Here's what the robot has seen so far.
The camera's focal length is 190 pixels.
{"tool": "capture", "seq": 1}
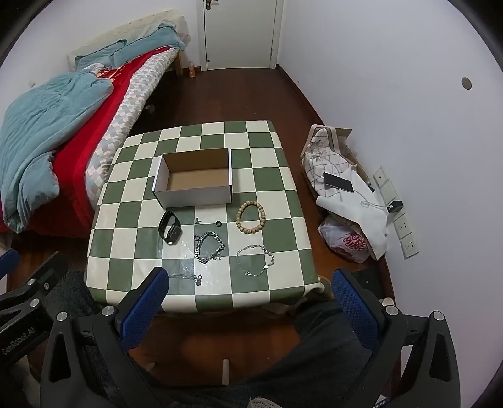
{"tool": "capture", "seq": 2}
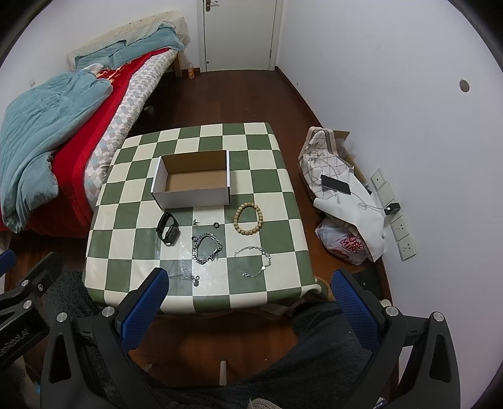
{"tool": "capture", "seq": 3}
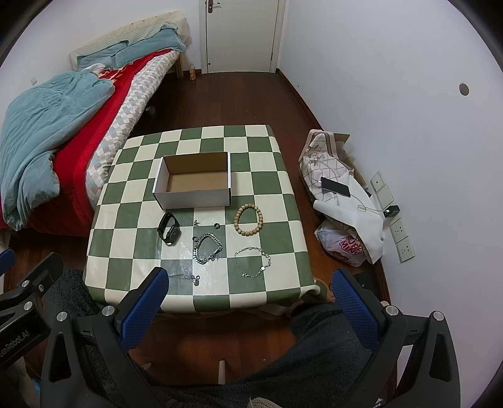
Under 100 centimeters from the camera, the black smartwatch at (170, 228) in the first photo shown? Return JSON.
{"answer": true}
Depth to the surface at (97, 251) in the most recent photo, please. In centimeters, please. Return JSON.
{"answer_cm": 38.1}
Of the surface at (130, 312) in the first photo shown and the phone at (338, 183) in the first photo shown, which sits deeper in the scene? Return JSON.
{"answer": "phone at (338, 183) in the first photo shown"}
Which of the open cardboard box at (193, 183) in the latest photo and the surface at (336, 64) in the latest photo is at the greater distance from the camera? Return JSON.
{"answer": "surface at (336, 64) in the latest photo"}
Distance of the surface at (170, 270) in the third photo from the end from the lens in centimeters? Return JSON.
{"answer_cm": 37.8}
